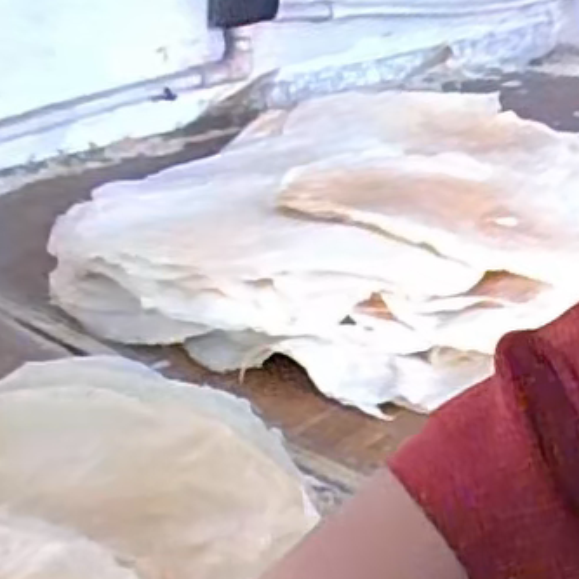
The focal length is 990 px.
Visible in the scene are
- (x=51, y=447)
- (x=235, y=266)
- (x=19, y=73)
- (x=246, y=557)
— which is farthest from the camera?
(x=19, y=73)

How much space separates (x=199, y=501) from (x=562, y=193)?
25.67 inches

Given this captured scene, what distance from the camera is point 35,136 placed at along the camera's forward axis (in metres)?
1.256

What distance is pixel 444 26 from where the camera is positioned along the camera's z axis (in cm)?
194.1

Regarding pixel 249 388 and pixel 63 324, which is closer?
pixel 249 388

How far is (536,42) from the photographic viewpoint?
220.1 cm

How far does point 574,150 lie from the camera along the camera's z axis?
1.219 meters

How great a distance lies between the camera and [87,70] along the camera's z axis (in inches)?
51.77

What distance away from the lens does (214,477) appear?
2.059 feet

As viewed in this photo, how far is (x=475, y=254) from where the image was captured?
2.727 ft

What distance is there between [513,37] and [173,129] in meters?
1.046

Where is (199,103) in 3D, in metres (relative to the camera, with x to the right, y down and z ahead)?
(-0.132, -0.272, 1.444)

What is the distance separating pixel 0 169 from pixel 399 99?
54.7 centimetres

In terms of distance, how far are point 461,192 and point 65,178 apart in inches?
20.76

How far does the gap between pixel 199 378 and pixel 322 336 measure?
0.109 metres

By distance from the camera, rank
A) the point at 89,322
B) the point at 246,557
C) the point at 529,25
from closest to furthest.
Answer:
the point at 246,557 → the point at 89,322 → the point at 529,25

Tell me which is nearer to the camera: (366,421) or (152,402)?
(152,402)

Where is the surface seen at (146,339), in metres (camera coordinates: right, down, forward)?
(-0.117, 0.041, 0.824)

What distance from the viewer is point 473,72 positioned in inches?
80.38

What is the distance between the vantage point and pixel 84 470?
626mm

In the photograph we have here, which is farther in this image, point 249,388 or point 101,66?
point 101,66

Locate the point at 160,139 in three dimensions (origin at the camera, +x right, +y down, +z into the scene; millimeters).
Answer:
(-180, -210, 1390)

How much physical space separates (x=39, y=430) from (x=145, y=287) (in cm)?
15.6
